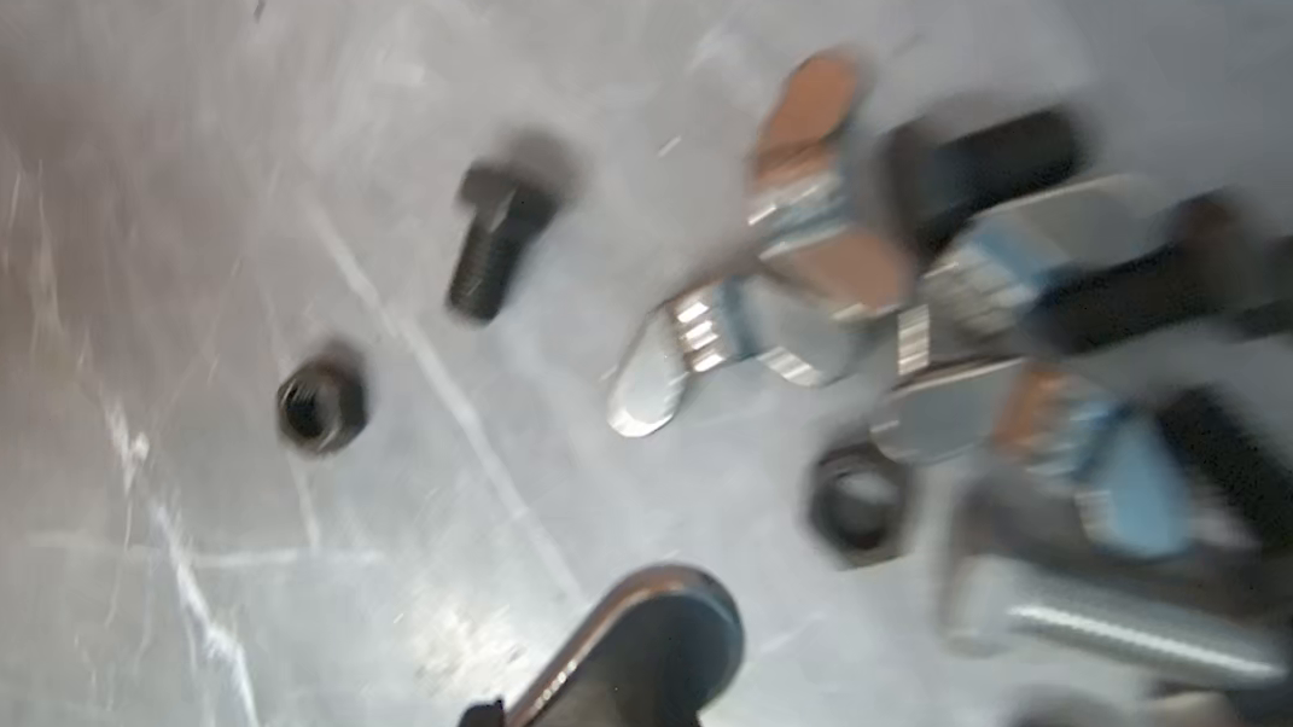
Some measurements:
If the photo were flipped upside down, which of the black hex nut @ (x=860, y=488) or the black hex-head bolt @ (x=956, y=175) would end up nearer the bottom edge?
The black hex-head bolt
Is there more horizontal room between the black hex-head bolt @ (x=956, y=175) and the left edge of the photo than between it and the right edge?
Yes
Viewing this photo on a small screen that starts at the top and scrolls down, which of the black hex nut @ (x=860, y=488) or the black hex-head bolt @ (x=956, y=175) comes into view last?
The black hex nut
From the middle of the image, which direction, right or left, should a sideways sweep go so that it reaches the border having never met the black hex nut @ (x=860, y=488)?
Left
